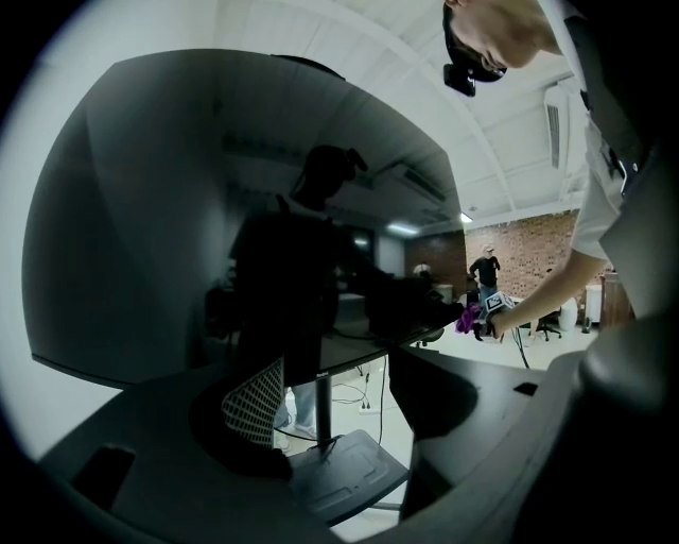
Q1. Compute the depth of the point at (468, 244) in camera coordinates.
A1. I'd say 328 centimeters.

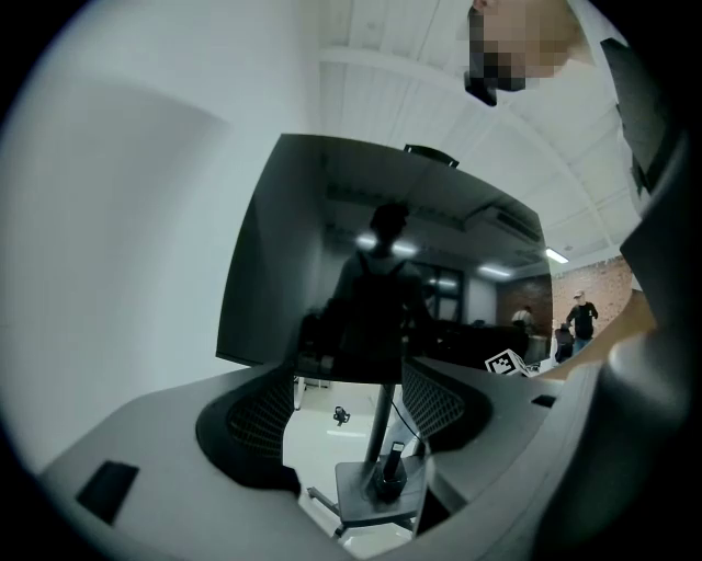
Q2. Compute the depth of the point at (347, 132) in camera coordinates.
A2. I'd say 139 centimeters.

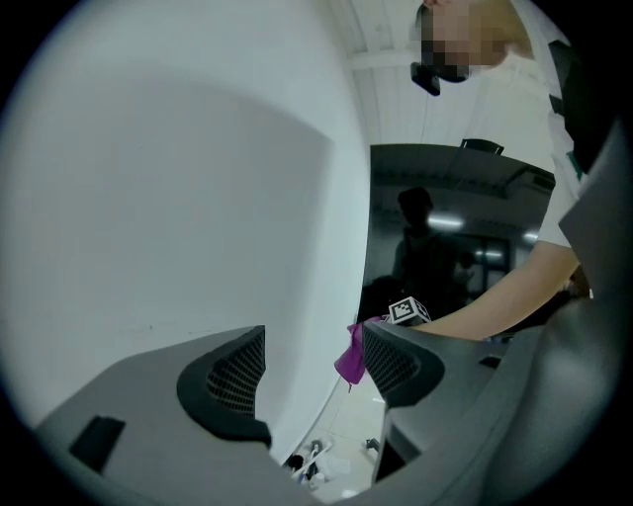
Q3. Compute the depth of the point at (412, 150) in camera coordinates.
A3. I'd say 48 centimeters.

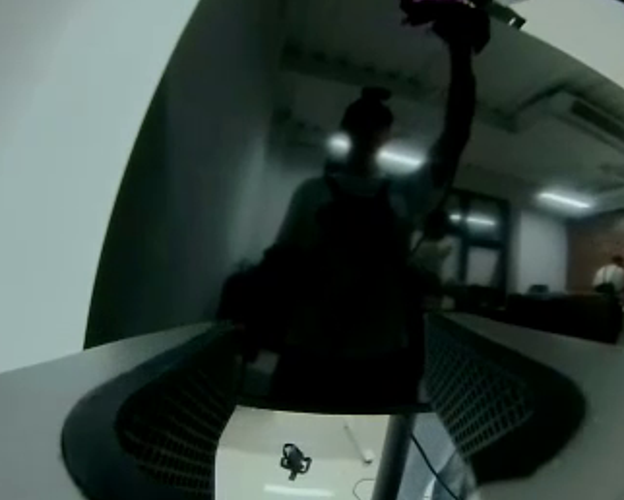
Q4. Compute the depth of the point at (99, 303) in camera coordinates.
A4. I'd say 30 centimeters.

